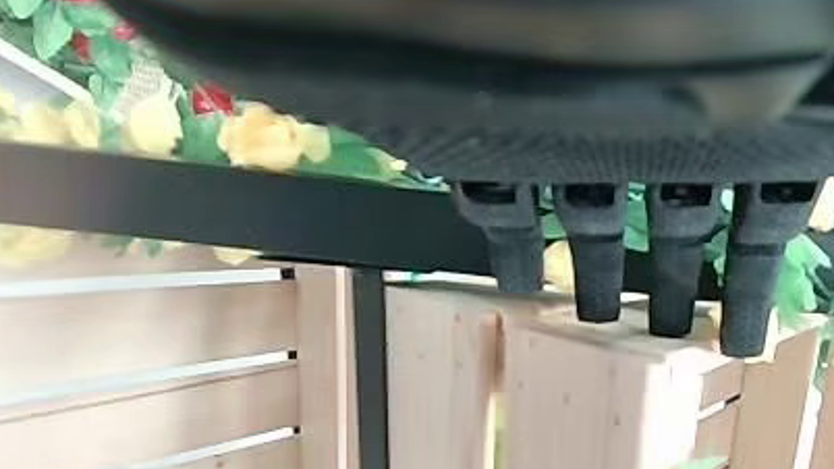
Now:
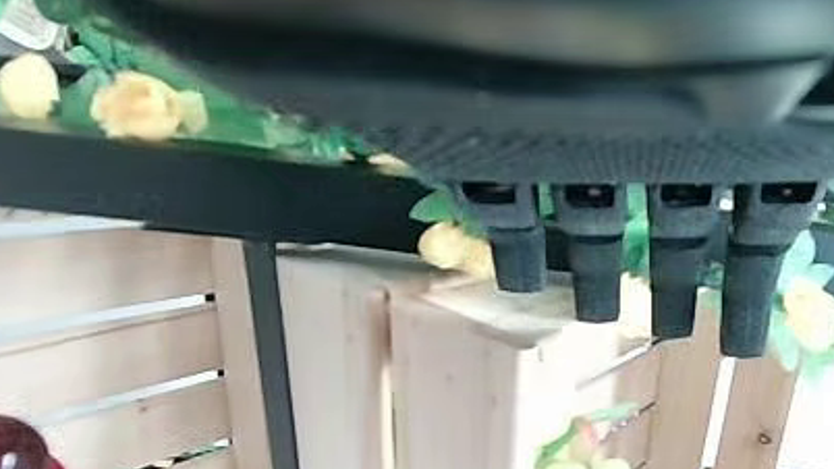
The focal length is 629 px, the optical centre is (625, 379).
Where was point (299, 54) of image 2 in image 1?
on the gripper
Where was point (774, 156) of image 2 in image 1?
on the gripper
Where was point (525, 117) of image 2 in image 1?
on the gripper
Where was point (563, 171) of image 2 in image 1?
on the gripper
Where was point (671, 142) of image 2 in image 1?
on the gripper
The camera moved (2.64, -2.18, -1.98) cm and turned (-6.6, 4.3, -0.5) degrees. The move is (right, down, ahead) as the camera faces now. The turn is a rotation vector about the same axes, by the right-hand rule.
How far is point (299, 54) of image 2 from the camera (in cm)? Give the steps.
Match in image 1: it moves with the camera, so can't triangulate
Estimated depth: about 5.2 cm
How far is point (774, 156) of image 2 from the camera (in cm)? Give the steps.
Match in image 1: it moves with the camera, so can't triangulate
Estimated depth: about 7.1 cm
